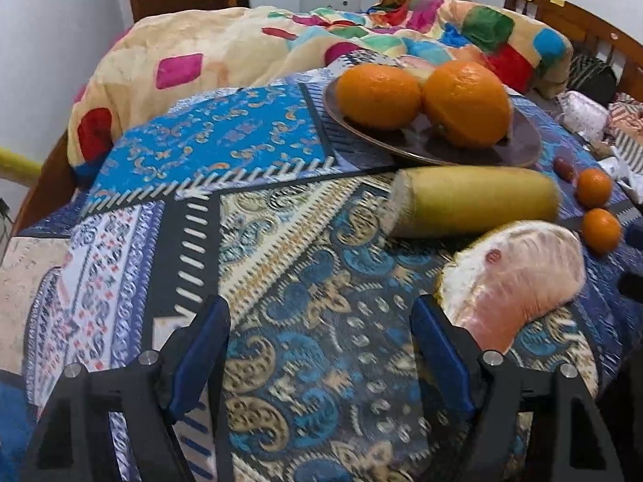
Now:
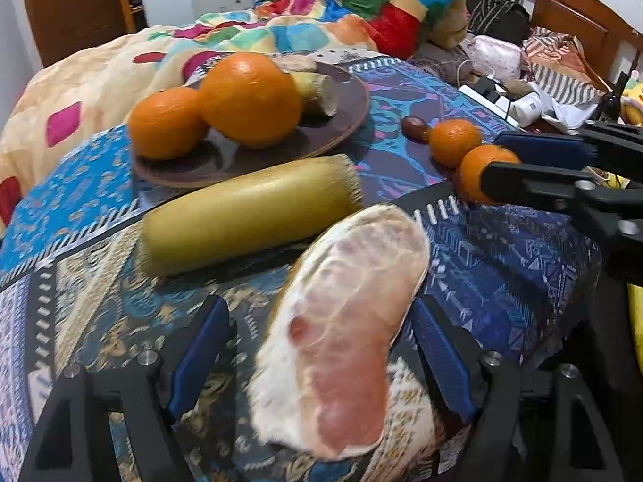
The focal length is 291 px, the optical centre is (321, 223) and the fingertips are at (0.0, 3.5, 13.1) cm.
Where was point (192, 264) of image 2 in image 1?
[439, 231]
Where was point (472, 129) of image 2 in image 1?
[608, 181]
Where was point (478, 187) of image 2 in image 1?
[617, 232]
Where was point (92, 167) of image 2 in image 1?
[253, 113]
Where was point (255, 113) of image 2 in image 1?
[491, 119]
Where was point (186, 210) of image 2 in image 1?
[450, 179]
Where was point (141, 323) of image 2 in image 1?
[371, 281]
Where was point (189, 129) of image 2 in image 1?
[412, 109]
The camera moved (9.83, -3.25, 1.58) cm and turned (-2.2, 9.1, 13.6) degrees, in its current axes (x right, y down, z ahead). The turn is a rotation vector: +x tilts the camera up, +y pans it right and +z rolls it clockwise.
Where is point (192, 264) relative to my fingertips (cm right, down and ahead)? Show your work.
Same point in image 1: (439, 231)
Lens distortion: too large to triangulate
Depth ≈ 12.7 cm
Right of the camera ≈ -6.1 cm
Down from the camera ≈ 2.0 cm
Offset = (right, down, depth) − fingertips = (-6.1, 2.0, 12.7) − (0.0, 3.5, 13.1) = (-6.1, -1.5, -0.4) cm
Would closing now pinch that exact spot? no
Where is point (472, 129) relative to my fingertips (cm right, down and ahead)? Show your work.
Same point in image 1: (608, 181)
Lens distortion: too large to triangulate
Depth ≈ 16.5 cm
Right of the camera ≈ 9.9 cm
Down from the camera ≈ -6.1 cm
Offset = (right, down, depth) − fingertips = (9.9, -6.1, 16.5) − (0.0, 3.5, 13.1) = (9.9, -9.6, 3.4) cm
Would closing now pinch that exact spot? no
